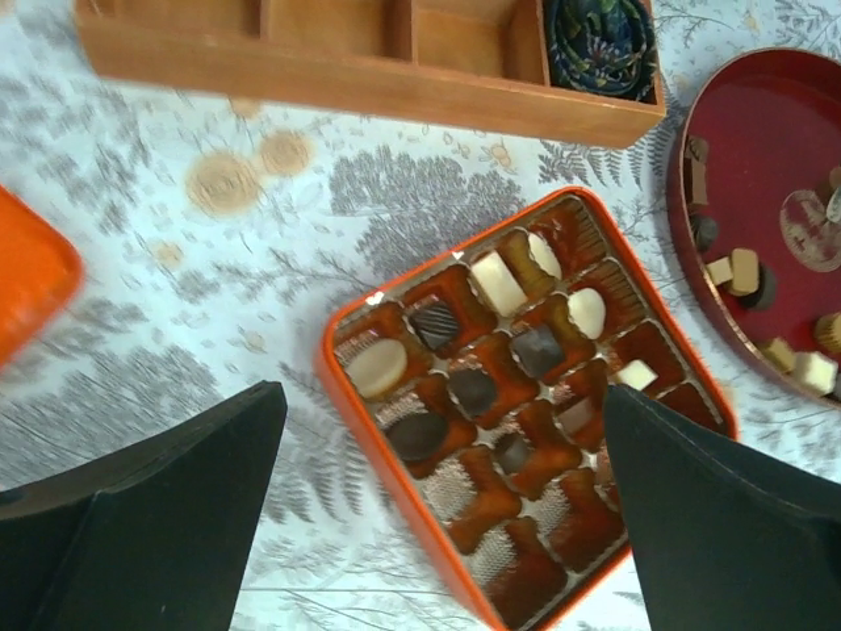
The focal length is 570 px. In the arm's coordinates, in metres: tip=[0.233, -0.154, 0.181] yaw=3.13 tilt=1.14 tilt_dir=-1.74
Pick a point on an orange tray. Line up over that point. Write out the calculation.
Orange tray: at (521, 533)
Where the gripper would land: (358, 421)
Gap right in the image ≈ 0.092 m
Gap up in the image ≈ -0.055 m
Image right, in the arm's axes = (cos(yaw), sin(yaw)) = (cos(3.13), sin(3.13)) = (-1.000, 0.012)
Image up, in the arm's axes = (-sin(yaw), cos(yaw)) = (-0.012, -1.000)
Move = gap right × image right + gap up × image up = 0.092 × (-1.000, 0.012) + (-0.055) × (-0.012, -1.000) = (-0.091, 0.056) m
New position = tip + move = (0.233, -0.154) + (-0.091, 0.056) = (0.142, -0.098) m
Length of the move = √((-0.091)² + 0.056²) = 0.107 m
Already lined up (within 0.02 m)? 0.107 ≥ 0.02, so no
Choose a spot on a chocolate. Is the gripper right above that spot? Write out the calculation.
Chocolate: at (415, 433)
Where the gripper would land: (358, 421)
Gap right in the image ≈ 0.032 m
Gap up in the image ≈ -0.004 m
Image right, in the arm's axes = (cos(yaw), sin(yaw)) = (cos(3.13), sin(3.13)) = (-1.000, 0.012)
Image up, in the arm's axes = (-sin(yaw), cos(yaw)) = (-0.012, -1.000)
Move = gap right × image right + gap up × image up = 0.032 × (-1.000, 0.012) + (-0.004) × (-0.012, -1.000) = (-0.032, 0.004) m
New position = tip + move = (0.233, -0.154) + (-0.032, 0.004) = (0.201, -0.150) m
Length of the move = √((-0.032)² + 0.004²) = 0.032 m
Lined up (within 0.02 m)? 0.032 ≥ 0.02, so no
